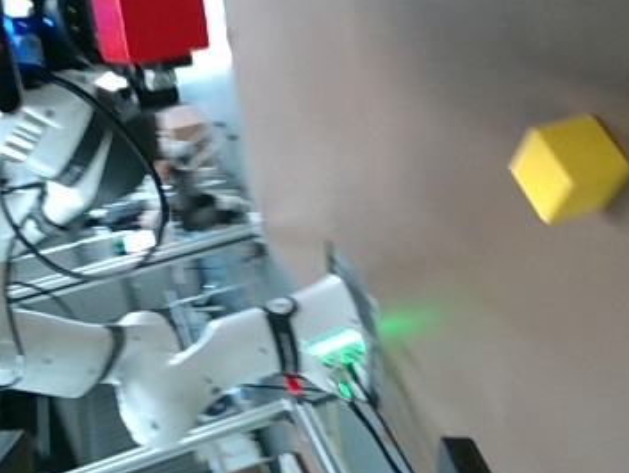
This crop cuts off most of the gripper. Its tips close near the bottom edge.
Report the distance the red block seen at (166, 27) lies ahead of the fingertips along the gripper's heading. I need it in centimeters.
27.5 cm

How far sideways must you move the gripper to be aligned with the red block seen at (166, 27)? I need it in centimeters.
6.1 cm to the left

What is the up/down distance the TCP must travel in the tool frame to align with the red block seen at (166, 27)? I need it in centimeters.
13.5 cm up

